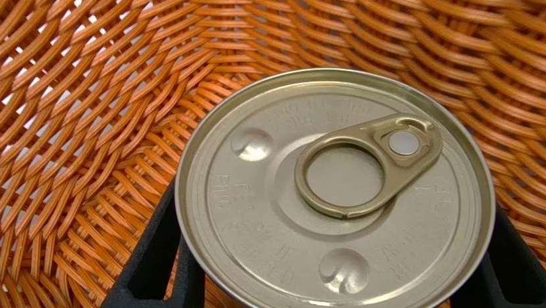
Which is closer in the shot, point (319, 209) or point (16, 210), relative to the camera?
point (319, 209)

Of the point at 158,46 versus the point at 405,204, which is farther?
the point at 158,46

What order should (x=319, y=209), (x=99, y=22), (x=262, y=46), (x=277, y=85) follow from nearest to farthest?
(x=319, y=209) < (x=277, y=85) < (x=99, y=22) < (x=262, y=46)

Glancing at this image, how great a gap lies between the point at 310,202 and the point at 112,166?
0.125 m

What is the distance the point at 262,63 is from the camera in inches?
7.55

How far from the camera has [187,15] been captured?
0.605 ft

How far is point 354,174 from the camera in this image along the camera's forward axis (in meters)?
0.092

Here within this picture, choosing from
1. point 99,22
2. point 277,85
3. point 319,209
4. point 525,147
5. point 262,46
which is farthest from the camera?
point 262,46

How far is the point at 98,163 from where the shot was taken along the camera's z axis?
0.597ft

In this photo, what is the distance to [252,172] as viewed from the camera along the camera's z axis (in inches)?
3.76

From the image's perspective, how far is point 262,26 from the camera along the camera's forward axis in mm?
178

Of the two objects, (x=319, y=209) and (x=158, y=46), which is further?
(x=158, y=46)

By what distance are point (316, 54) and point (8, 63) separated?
108 millimetres

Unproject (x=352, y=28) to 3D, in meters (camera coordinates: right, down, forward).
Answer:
(0.027, -0.043, 0.151)

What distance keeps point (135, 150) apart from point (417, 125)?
133 mm

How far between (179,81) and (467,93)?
0.120m

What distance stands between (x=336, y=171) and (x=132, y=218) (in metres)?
0.117

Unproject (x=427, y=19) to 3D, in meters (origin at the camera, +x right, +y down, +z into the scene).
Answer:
(0.047, -0.040, 0.131)

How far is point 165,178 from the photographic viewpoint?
187 millimetres

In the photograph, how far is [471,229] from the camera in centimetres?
8.6

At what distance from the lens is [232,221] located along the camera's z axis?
8.9 cm

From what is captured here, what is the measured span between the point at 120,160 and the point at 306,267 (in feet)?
0.429

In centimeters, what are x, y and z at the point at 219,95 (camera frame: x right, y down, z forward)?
(-2.4, -2.7, 20.0)
